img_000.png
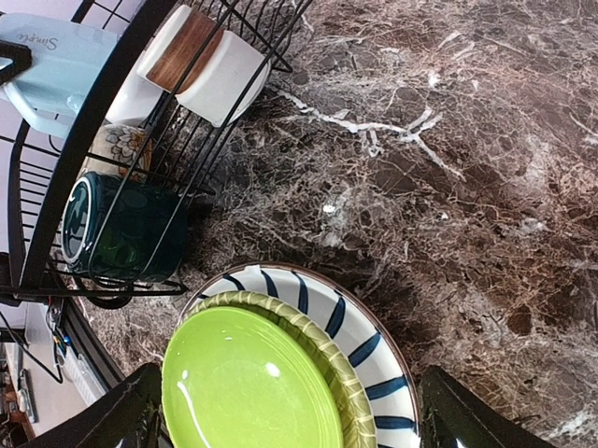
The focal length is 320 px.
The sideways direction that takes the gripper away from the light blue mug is right.
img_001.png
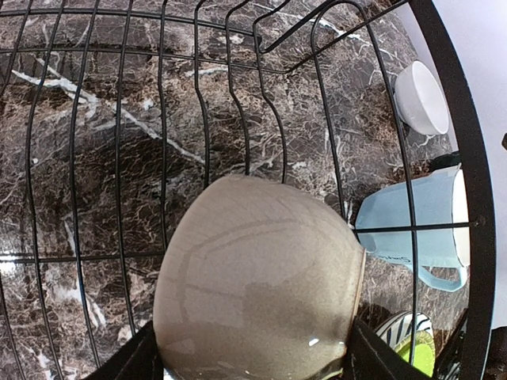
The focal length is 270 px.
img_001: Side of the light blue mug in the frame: right.
